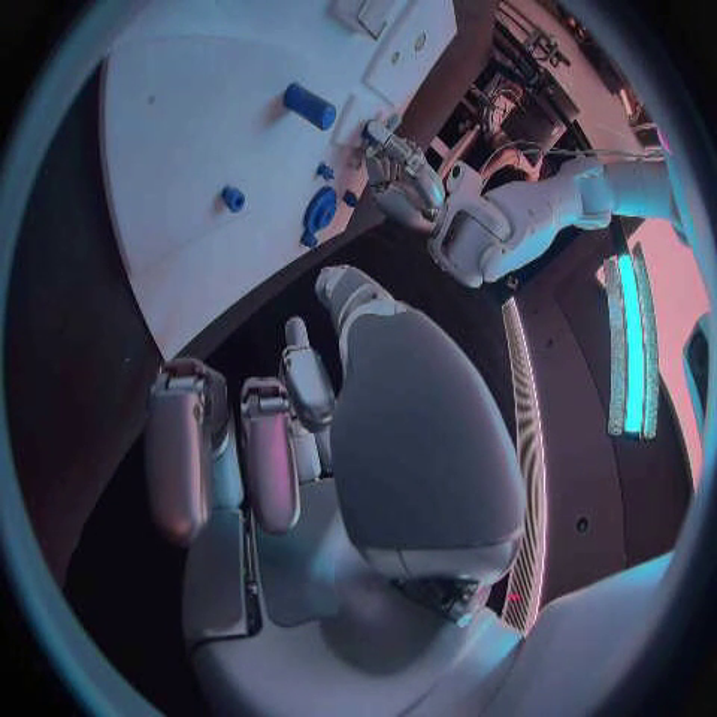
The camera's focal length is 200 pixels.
Find the depth of the point at <347, 197>.
[A] 31.1cm
[B] 59.9cm
[C] 115.4cm
[D] 16.1cm

A

